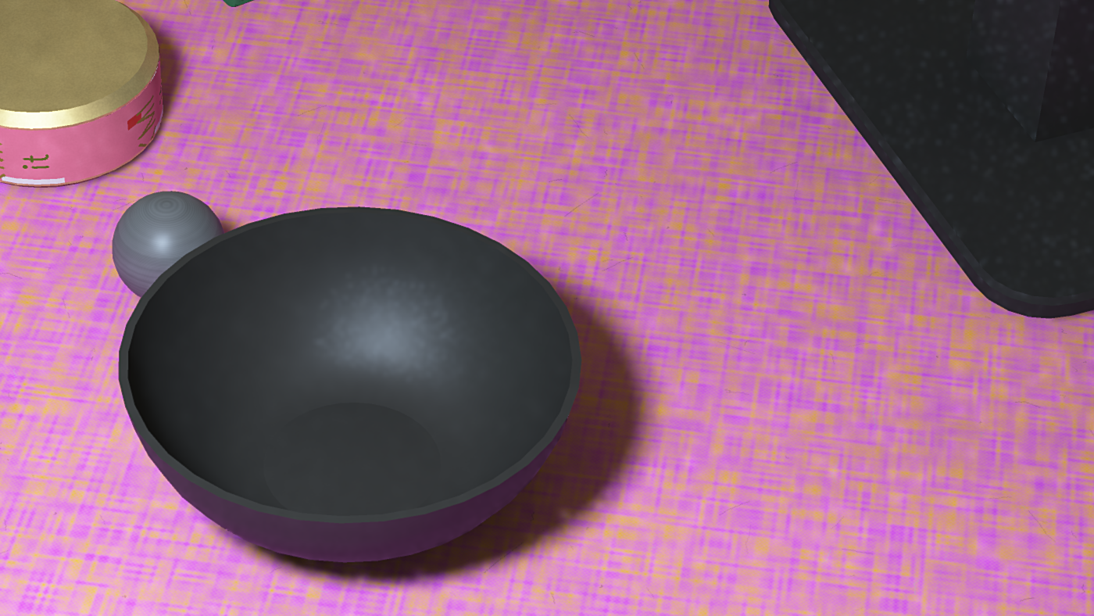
The segment joining the bowl at (349,380) and the ball at (159,236) has a length of 8.2 centimetres.
Looking through the camera, the ball at (159,236) is about 102.5 centimetres away.
The range from the camera to the bowl at (349,380) is 101.9 centimetres.
In this image, the depth of the spot at pixel (18,109) is roughly 107.5 centimetres.
The spot at pixel (880,158) has a depth from the camera of 112.2 centimetres.
Judging by eye, the spot at pixel (716,287) is 106.9 centimetres from the camera.
The segment joining the spot at pixel (18,109) and the spot at pixel (716,287) has a length of 25.8 centimetres.
